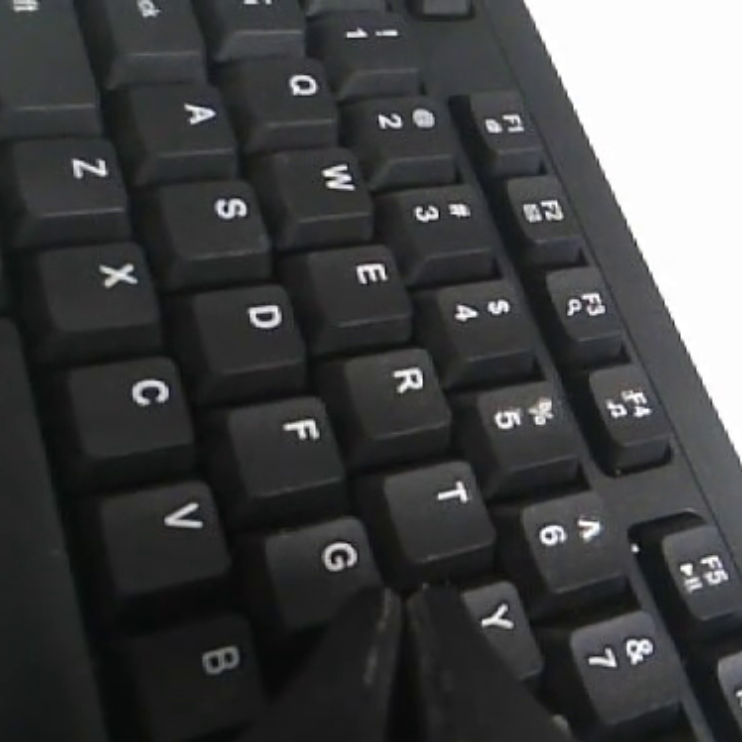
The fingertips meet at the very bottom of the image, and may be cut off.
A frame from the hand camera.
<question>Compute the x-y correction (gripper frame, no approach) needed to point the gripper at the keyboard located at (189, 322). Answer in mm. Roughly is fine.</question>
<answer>29 mm to the left, 40 mm up.</answer>
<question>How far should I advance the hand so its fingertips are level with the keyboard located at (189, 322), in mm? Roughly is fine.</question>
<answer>35 mm.</answer>
